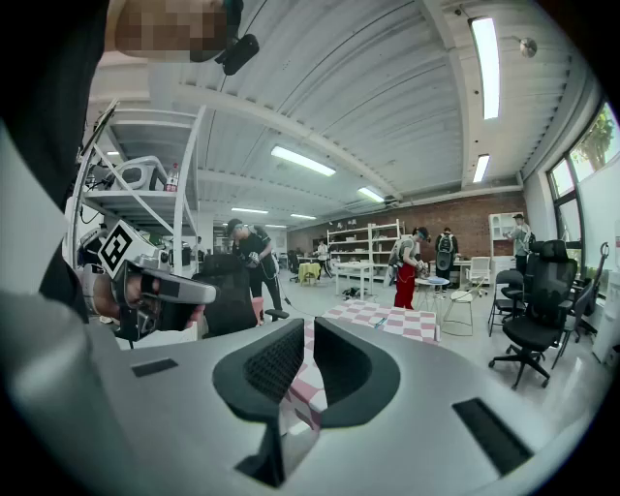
The spot at (209, 190) or the spot at (357, 224), farther from camera?
spot at (357, 224)
Please compute the straight-line distance between the spot at (175, 283) and the spot at (209, 190). Answer in feet. No need to be exact. Digits only.
15
Where along the depth axis is the spot at (373, 257), counting from the camera in feet? No need to be exact. Digits only.
16
Does the camera see the spot at (233, 190) at a greater distance than the spot at (263, 171)? Answer yes or no.
Yes.
hey which is further back, the spot at (175, 283) or the spot at (392, 133)
spot at (392, 133)
